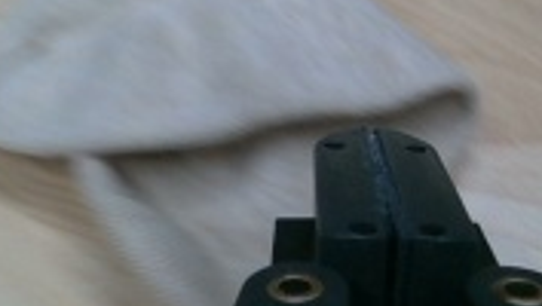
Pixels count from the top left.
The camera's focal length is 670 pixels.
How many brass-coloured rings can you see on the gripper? Two
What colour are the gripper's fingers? Black
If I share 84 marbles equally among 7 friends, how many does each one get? Each friend gets 12 marbles.
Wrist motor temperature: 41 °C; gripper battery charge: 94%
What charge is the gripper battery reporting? The gripper battery is reporting a charge of 94%.
What's the depth to the spot at (365, 237)? 7.5 centimeters
Relative to the camera, is the spot at (173, 194) farther off than the spot at (442, 203)? (Y/N) Y
Report the depth value at the spot at (206, 163). 13.1 centimeters
What distance is the spot at (203, 38) from the camera at? 13.6 centimeters
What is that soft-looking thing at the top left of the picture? A piece of fabric
